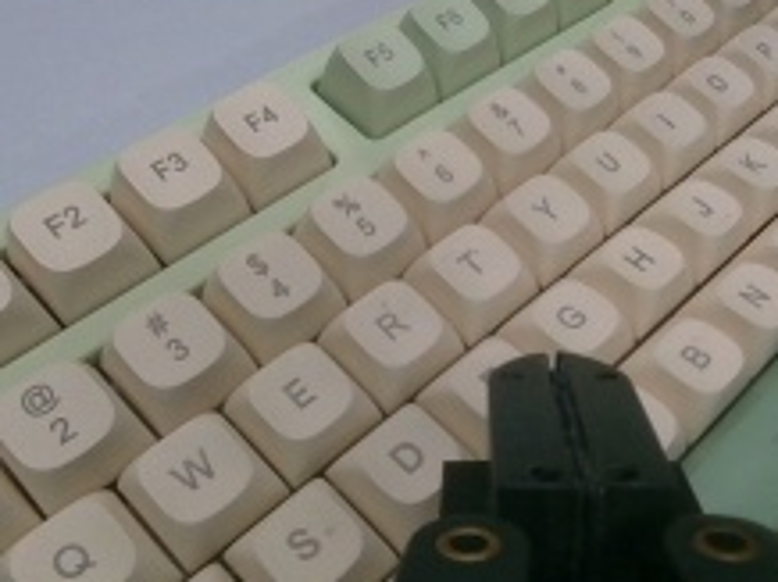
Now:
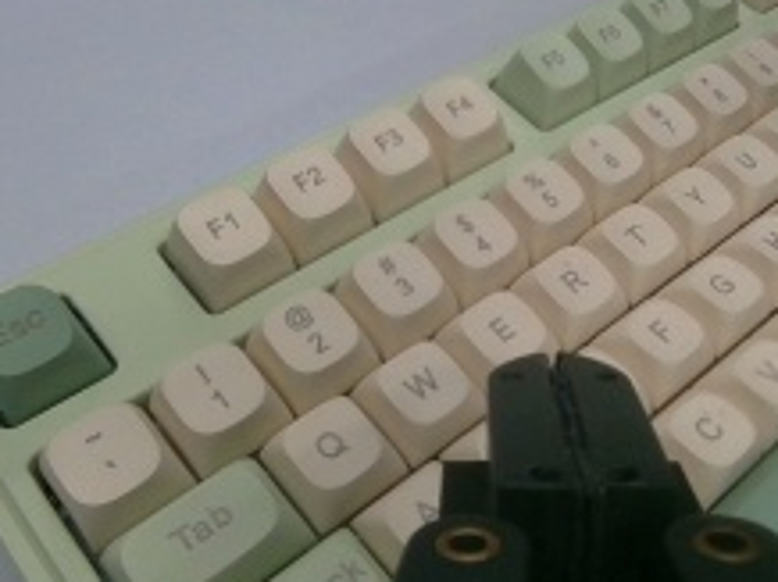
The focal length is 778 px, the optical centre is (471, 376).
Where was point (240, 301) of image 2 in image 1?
out of view
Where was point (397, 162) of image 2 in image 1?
[180, 193]
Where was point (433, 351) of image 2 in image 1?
[214, 427]
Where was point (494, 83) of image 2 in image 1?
[317, 86]
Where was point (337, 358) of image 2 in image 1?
[85, 449]
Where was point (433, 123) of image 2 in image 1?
[226, 141]
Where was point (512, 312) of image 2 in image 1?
[312, 371]
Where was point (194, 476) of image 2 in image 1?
out of view
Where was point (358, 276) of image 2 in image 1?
[119, 341]
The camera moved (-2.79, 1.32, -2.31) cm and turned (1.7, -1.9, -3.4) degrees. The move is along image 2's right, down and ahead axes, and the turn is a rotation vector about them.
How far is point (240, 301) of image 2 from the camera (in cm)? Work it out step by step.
Same point in image 1: out of view, so can't triangulate
Depth ~ 14.3 cm
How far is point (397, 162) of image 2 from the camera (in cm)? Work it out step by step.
Same point in image 1: (180, 193)
Lens distortion: small
Corrected for the turn = (180, 193) rotated by (-1.7, 1.9, 3.4) degrees = (221, 203)
Disparity in x = 221 - 397 = -176 px
Pixels from centre = 221 - 471 = -250 px
Depth = (focal length * move right - pixels from centre * move ahead) / disparity = (778 * (-2.79) - (-250) * (-2.31)) / (-176) = (-2170.62 - 577.5) / (-176) = -2748.12 / (-176) = 15.6 cm
